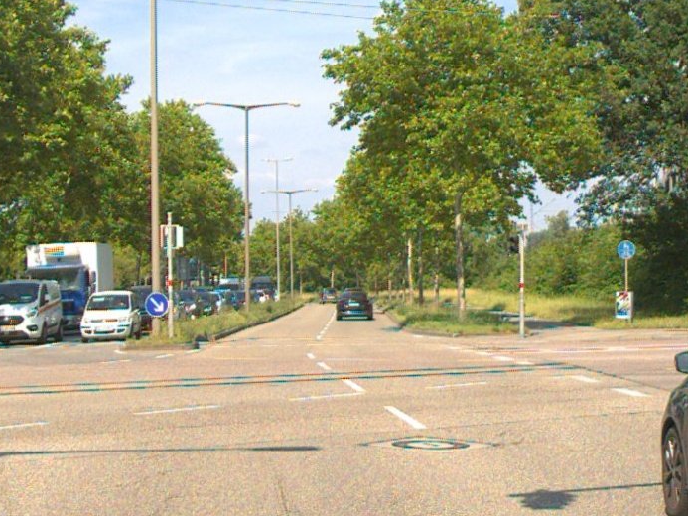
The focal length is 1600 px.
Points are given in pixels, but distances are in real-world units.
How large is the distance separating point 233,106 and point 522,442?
6536cm

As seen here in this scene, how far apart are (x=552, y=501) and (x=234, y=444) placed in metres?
4.47

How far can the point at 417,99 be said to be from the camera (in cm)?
6102

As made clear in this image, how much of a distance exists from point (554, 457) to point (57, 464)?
409 cm

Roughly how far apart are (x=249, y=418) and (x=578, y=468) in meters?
5.63

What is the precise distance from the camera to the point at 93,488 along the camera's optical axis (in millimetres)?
11585

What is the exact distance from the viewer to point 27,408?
19.4 m

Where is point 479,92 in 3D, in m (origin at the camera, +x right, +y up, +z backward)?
(4.51, 5.25, -53.29)

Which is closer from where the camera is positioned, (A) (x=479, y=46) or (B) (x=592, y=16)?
(A) (x=479, y=46)

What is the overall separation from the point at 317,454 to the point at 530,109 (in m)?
43.7

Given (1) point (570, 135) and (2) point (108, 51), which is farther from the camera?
(2) point (108, 51)

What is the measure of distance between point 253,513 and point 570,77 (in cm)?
4807

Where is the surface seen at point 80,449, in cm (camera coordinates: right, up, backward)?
(-233, -161, -1425)

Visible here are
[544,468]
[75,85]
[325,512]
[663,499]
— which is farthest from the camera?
[75,85]

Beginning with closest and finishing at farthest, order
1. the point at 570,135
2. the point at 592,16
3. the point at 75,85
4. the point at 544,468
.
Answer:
the point at 544,468
the point at 570,135
the point at 75,85
the point at 592,16

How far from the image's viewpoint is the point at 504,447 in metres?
14.4

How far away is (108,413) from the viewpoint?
18.3 metres

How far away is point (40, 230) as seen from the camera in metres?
73.4

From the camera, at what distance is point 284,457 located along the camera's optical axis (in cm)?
1346

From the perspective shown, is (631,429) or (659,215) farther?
(659,215)

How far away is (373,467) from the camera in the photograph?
12746mm

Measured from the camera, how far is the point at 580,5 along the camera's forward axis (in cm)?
6285

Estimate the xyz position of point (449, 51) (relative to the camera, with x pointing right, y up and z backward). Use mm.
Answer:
(3650, 6803, -55250)
